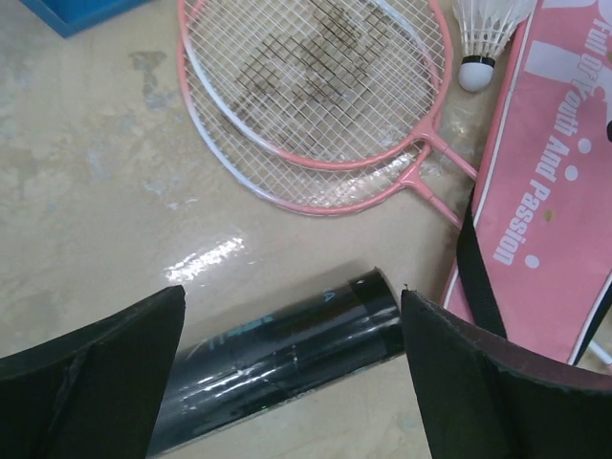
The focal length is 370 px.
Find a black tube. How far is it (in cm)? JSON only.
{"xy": [247, 370], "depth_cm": 25.3}
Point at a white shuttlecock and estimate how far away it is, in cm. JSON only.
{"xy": [488, 21], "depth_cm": 28.8}
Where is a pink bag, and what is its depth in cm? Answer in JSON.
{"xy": [542, 193], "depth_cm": 28.1}
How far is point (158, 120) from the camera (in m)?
0.326
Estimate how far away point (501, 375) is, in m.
0.071
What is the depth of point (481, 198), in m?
0.282
